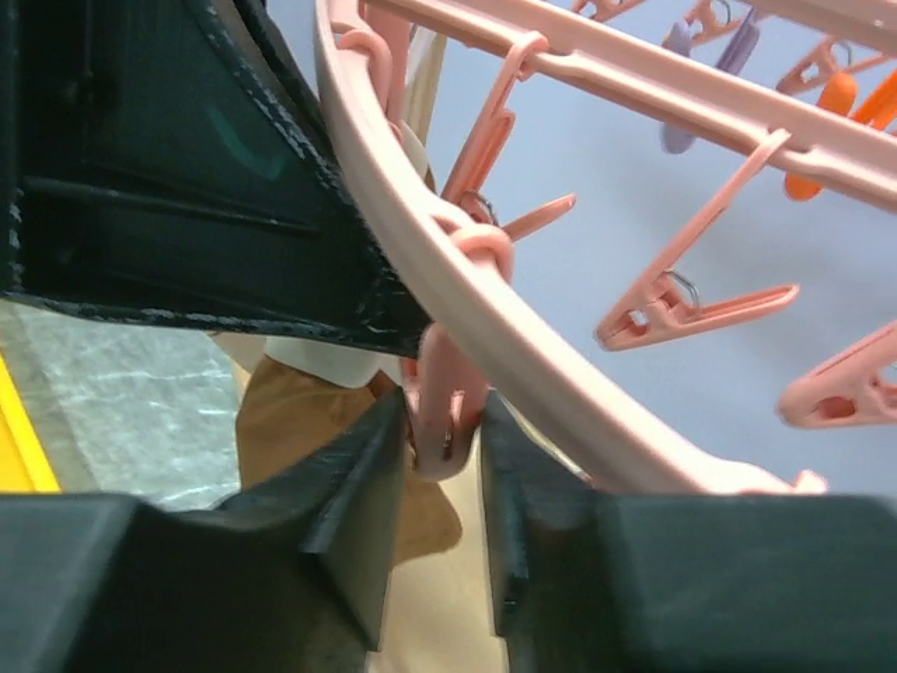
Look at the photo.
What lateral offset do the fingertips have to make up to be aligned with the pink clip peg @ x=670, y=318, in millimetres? right 66 millimetres
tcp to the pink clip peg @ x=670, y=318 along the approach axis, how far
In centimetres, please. roughly 2.5 centimetres
